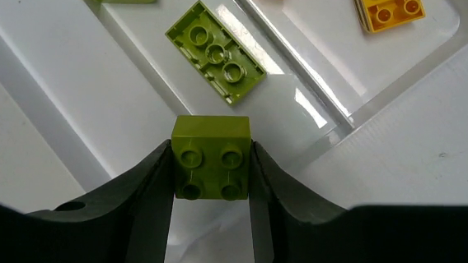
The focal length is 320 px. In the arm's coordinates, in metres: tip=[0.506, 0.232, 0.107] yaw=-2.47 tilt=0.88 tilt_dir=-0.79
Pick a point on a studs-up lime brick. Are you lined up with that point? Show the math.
Studs-up lime brick: at (211, 145)
Spot straight below the gripper: (213, 148)
Error right in the picture ≈ 0.002 m
Error up in the picture ≈ 0.003 m
Picture right, in the arm's axes = (cos(yaw), sin(yaw)) = (cos(-2.47), sin(-2.47)) = (-0.783, -0.622)
Picture up, in the arm's axes = (-sin(yaw), cos(yaw)) = (0.622, -0.783)
Move = error right · picture right + error up · picture up = 0.002 · (-0.783, -0.622) + 0.003 · (0.622, -0.783) = (0.000, -0.004) m
Goal = tip + move = (0.506, 0.232) + (0.000, -0.004) = (0.506, 0.228) m
Distance to move = √(0.000² + (-0.004)²) = 0.004 m
Lined up (within 0.02 m)? 0.004 < 0.02, so yes
